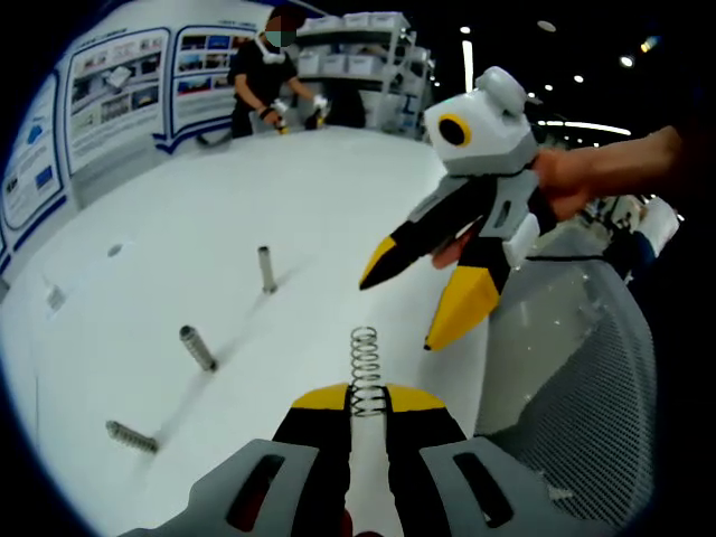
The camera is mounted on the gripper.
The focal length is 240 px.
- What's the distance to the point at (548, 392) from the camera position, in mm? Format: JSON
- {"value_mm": 165}
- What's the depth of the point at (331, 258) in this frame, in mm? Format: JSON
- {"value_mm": 318}
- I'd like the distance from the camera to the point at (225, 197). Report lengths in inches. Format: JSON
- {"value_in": 16.9}
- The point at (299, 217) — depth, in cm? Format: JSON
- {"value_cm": 39.3}
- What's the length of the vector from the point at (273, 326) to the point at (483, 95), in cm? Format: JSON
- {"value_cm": 27.0}
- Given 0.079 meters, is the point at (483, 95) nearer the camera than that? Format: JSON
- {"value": false}
